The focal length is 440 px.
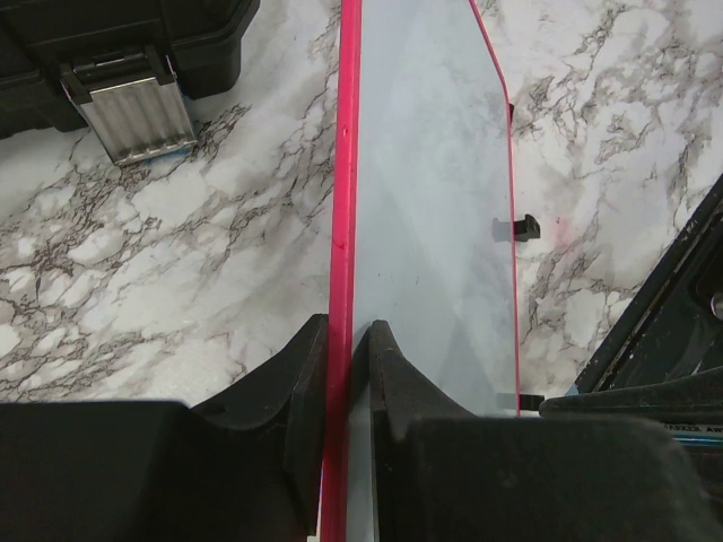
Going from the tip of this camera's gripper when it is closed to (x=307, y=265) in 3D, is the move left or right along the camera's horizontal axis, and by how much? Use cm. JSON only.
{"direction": "left", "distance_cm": 4.0}

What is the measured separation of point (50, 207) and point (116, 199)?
0.047m

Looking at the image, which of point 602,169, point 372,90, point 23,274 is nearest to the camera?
point 372,90

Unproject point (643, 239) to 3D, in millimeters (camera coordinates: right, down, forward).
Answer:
(281, -37, 442)

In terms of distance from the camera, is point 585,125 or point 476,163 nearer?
point 476,163

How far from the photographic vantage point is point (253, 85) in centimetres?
38.0

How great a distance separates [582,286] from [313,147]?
28.0cm

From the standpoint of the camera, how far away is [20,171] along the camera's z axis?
0.330 metres

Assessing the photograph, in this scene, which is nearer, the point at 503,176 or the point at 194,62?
the point at 194,62

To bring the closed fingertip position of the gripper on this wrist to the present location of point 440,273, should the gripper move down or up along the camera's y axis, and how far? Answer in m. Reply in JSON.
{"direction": "up", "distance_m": 0.020}

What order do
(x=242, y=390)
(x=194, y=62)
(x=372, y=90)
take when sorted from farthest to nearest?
(x=194, y=62) → (x=372, y=90) → (x=242, y=390)

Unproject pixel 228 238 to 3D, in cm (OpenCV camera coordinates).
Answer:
(-10.9, -3.0, 35.3)

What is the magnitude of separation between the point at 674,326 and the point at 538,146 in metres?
0.224

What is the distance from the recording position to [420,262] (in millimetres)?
189

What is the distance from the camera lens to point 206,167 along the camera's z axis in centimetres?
36.0

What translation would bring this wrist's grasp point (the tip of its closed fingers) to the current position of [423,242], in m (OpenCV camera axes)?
(0.032, -0.034, 0.045)

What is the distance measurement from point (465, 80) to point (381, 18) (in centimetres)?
12.9

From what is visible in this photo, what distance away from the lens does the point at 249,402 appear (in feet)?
0.257

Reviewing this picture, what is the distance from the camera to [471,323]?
25.2cm

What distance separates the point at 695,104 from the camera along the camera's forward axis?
19.19 inches

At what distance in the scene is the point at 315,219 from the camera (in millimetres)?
372

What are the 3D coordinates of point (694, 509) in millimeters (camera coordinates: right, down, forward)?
(23, 16, 30)

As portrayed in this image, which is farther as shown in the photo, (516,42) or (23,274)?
(516,42)

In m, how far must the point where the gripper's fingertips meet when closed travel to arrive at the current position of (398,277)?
0.032

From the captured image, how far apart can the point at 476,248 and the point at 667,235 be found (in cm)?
30.1

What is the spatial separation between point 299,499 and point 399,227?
0.366 feet

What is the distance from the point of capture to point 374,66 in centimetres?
16.2
